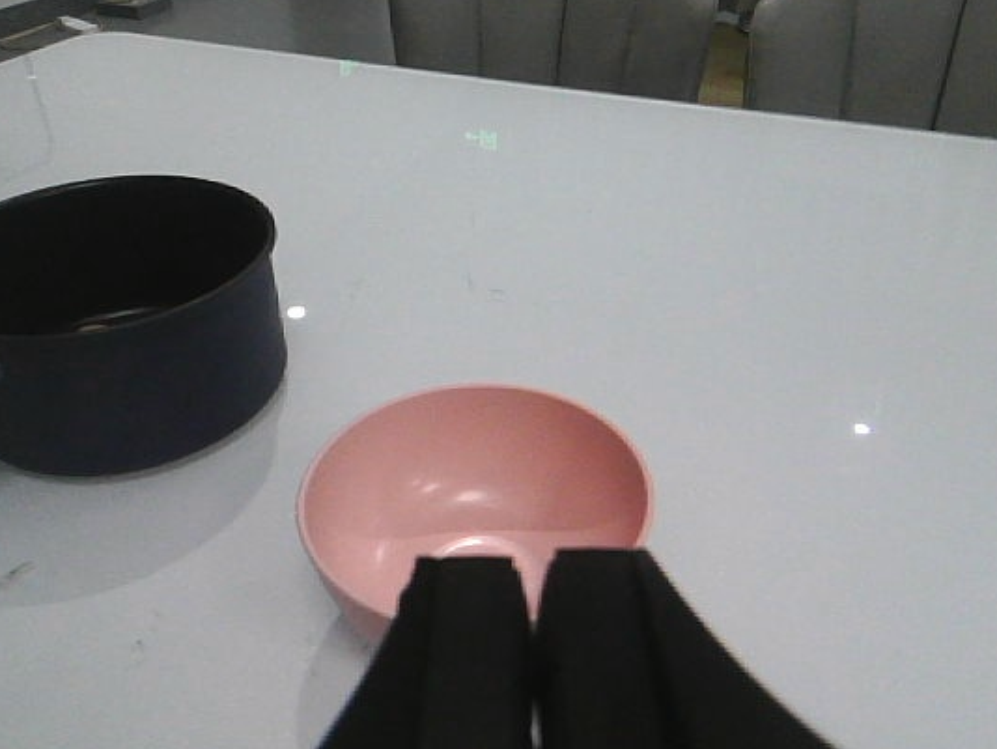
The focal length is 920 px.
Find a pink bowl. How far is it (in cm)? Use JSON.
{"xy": [506, 471], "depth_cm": 40.8}
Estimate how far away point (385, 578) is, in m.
0.369
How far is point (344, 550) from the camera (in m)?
0.357
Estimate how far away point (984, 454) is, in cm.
45.4
